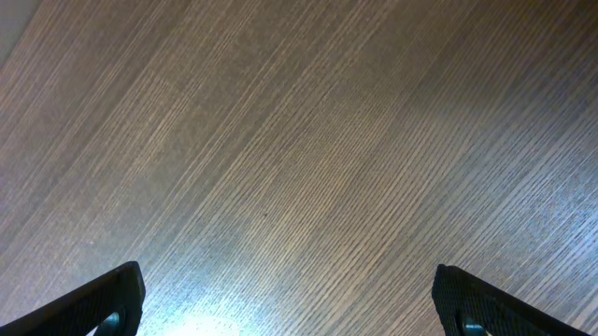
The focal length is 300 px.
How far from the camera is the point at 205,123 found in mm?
254

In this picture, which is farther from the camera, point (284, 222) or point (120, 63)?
point (120, 63)

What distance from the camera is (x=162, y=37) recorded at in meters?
0.264

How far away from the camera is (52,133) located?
0.923 feet

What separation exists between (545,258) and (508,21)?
16.7cm

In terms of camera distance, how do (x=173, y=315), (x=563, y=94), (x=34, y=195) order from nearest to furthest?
1. (x=563, y=94)
2. (x=173, y=315)
3. (x=34, y=195)

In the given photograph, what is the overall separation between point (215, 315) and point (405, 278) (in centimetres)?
15.2

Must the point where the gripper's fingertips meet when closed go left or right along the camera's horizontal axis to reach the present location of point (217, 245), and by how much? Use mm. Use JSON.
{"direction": "left", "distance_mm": 64}

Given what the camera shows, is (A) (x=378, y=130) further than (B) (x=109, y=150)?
No

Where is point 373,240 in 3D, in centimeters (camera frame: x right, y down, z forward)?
(5.7, 5.5, 22.5)

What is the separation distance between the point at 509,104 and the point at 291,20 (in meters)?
0.175

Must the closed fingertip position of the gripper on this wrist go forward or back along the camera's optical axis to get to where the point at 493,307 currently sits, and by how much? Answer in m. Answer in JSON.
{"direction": "back", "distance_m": 0.026}

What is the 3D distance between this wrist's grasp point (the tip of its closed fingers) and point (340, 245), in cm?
14.1

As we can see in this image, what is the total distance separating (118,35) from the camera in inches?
10.73

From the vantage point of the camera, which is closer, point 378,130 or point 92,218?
point 378,130

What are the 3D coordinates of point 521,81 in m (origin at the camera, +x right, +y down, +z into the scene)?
(0.159, -0.060, 0.211)

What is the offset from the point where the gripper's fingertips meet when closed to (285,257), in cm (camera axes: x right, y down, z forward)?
(-0.8, 3.6, 14.2)

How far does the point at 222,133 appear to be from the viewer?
0.250 meters

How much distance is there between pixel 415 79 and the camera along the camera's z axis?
22.4 centimetres

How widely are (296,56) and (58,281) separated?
29.2 cm

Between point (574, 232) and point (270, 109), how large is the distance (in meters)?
0.230

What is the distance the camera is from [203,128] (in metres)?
0.254

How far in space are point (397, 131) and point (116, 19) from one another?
0.267 metres

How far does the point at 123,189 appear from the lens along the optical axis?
26.5 cm

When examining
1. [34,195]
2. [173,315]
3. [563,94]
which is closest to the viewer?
[563,94]

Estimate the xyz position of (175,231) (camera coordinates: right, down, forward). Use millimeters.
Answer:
(-102, 55, 254)

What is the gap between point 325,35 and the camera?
0.238 m
